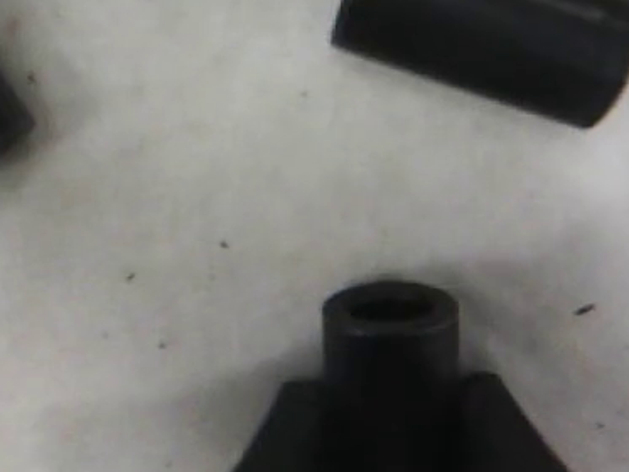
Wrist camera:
distance from camera to point (x=134, y=130):
0.10 m
the black sleeve near (x=392, y=341) depth value:
0.10 m
depth to point (x=628, y=403):
0.12 m
distance point (x=134, y=130) to the black sleeve near (x=392, y=341):
0.04 m
depth of point (x=461, y=167):
0.11 m
point (x=245, y=221) depth (from camera):
0.11 m
point (x=91, y=236) z-depth:
0.11 m
